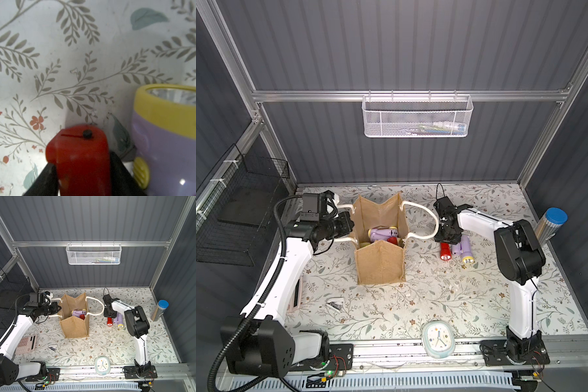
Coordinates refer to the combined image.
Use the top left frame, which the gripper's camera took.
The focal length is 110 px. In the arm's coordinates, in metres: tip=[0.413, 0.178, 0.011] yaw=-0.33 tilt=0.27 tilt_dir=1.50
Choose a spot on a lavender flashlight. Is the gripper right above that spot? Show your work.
Lavender flashlight: pixel (179, 152)
Where the gripper would land: (86, 159)
Gap right in the picture: about 0.040 m
Gap up in the picture: about 0.039 m
Picture right, in the arm's axes = (cos(yaw), sin(yaw)) = (cos(-0.33), sin(-0.33)) = (0.946, -0.324)
Picture up, in the arm's axes = (-sin(yaw), cos(yaw)) = (0.324, 0.946)
Move = gap right * picture right + gap up * picture up = 0.040 * (0.946, -0.324) + 0.039 * (0.324, 0.946) = (0.050, 0.024) m
Target = tip + move = (0.413, 0.178) + (0.050, 0.024) = (0.463, 0.202) m
Length of the move = sqrt(0.050^2 + 0.024^2) = 0.055 m
Lined up (within 0.02 m)? 0.055 >= 0.02, so no
